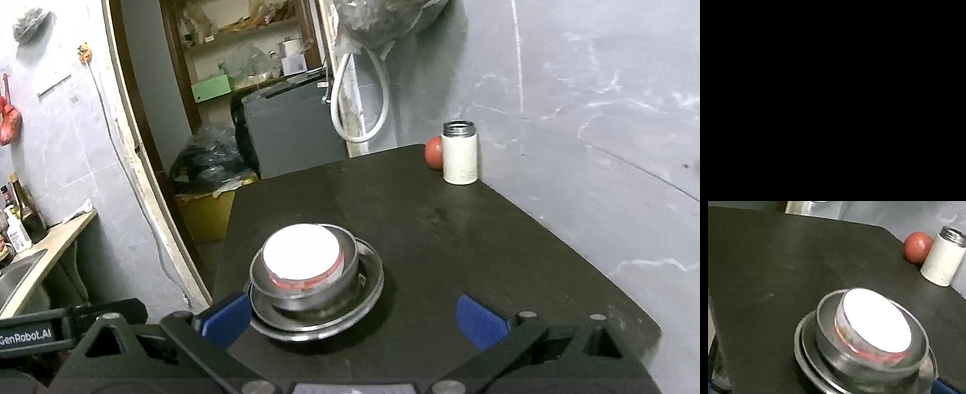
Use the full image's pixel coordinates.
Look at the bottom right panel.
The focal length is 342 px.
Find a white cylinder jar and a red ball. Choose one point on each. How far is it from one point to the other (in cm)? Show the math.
White cylinder jar: pixel (944, 262), depth ≈ 62.9 cm
Red ball: pixel (918, 247), depth ≈ 67.5 cm
Offset across the image ≈ 5.3 cm
Depth offset = 67.5 − 62.9 = 4.6 cm
Total distance = √(offset across the image² + depth offset²) = √(5.3² + 4.6²) = 7.0 cm
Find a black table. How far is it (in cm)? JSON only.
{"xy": [771, 253], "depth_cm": 56.0}
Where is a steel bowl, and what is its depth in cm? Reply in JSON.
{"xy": [854, 371], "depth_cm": 31.3}
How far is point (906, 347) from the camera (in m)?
0.34
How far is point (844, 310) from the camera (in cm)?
32.8
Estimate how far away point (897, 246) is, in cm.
75.7
